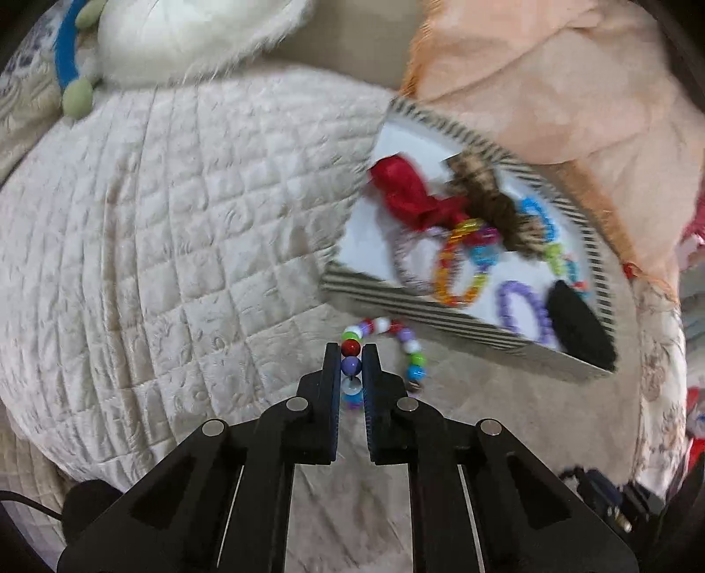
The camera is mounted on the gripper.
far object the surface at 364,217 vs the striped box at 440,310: the surface at 364,217
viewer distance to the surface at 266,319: 6 inches
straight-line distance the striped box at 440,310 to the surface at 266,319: 4 inches
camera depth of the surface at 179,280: 6 inches
